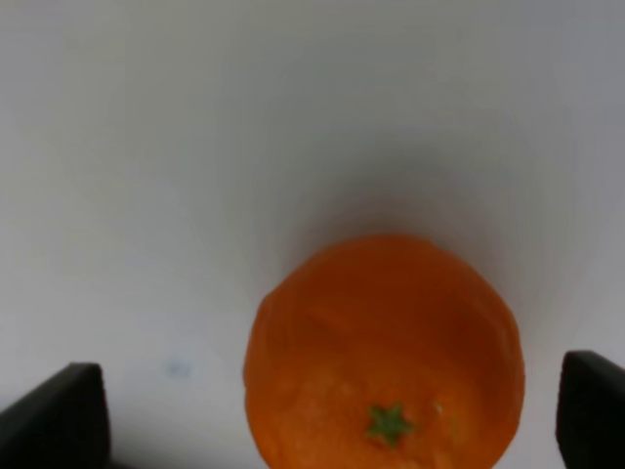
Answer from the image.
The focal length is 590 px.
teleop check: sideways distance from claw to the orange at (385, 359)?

1.4 centimetres to the right, approximately.

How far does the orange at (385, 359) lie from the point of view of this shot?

Maybe 13.9 centimetres.

